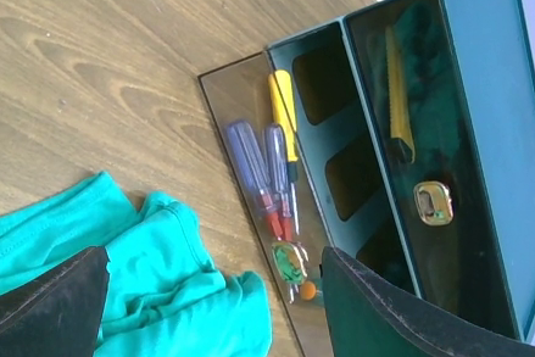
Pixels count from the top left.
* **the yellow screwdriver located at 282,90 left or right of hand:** right
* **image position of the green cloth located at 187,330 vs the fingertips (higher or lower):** lower
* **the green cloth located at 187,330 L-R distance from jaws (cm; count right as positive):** -2
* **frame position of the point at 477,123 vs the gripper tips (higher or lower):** higher
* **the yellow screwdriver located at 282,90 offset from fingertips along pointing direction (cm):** 27
